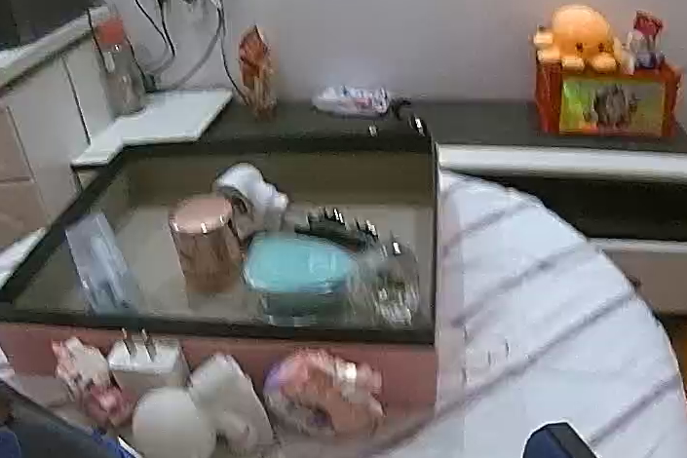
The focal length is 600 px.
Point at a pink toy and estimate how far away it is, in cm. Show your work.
Position in the image: (323, 390)
Edge pixels: (263, 389), (379, 396)
Apparent span = √((379 - 263)² + (396 - 389)²) = 116 px
Real span ≈ 5.8 cm
Depth = focal length × real span / apparent span = 600 × 5.8 / 116 = 30.0 cm
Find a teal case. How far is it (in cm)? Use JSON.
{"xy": [293, 269], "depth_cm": 37.6}
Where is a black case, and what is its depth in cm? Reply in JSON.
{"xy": [49, 449], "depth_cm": 30.4}
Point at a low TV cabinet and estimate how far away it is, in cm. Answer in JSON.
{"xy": [572, 165], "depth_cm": 109.8}
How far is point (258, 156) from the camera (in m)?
0.512
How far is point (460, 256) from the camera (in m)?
0.414
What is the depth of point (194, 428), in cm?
29.1
